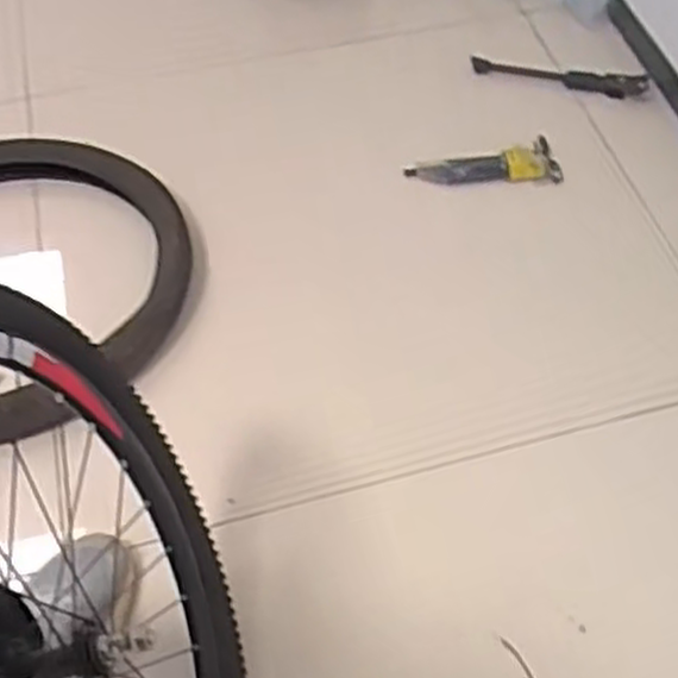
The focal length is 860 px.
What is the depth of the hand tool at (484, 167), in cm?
119.9
